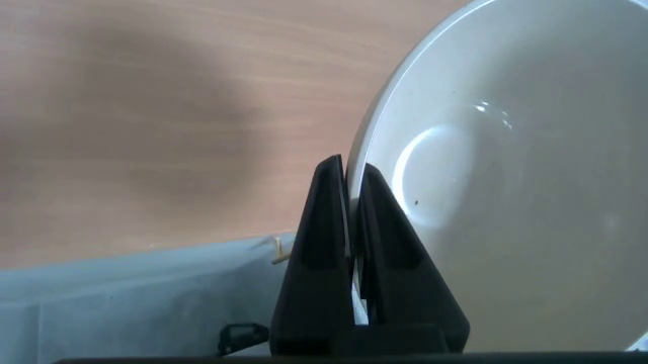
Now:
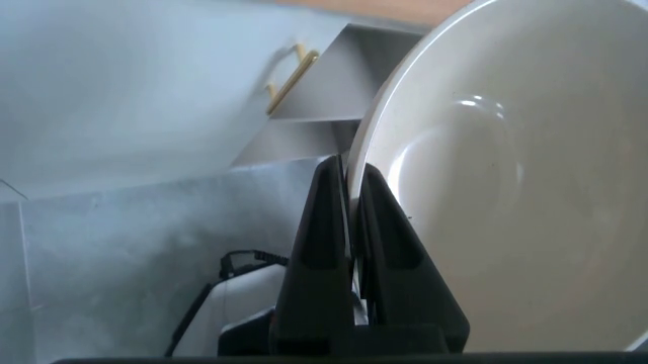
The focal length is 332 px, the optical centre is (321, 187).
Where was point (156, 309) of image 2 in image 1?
out of view
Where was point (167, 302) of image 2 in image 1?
out of view
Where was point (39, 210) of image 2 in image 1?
[54, 306]
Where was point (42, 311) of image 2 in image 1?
out of view
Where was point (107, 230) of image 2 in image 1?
[117, 324]
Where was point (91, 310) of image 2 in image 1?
out of view
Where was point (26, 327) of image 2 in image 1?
out of view
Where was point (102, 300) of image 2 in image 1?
out of view
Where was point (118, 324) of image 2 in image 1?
out of view
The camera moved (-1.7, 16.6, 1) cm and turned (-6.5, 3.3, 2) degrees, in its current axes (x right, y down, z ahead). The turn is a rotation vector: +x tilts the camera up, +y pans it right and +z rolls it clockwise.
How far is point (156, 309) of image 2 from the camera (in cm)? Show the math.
Same point in image 1: out of view, so can't triangulate
Depth by eye ≈ 85.6 cm
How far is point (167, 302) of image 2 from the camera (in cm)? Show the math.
Same point in image 1: out of view, so can't triangulate
Depth by eye ≈ 87.3 cm
